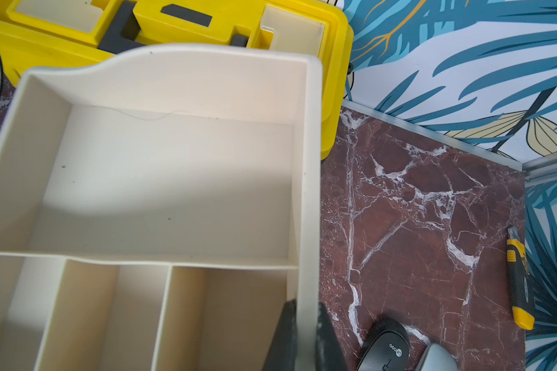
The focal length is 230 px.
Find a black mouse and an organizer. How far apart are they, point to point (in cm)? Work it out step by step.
Black mouse: pixel (386, 346), depth ≈ 33.1 cm
Organizer: pixel (150, 184), depth ≈ 14.4 cm
Gap across the image ≈ 30.9 cm
Depth gap = 33.1 − 14.4 = 18.7 cm
Distance = √(gap across the image² + depth gap²) = √(30.9² + 18.7²) = 36.1 cm
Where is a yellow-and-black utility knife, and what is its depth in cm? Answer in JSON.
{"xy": [522, 298], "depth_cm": 38.7}
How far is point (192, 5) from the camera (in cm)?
24.1
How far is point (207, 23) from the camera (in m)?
0.238
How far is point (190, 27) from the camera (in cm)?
23.4
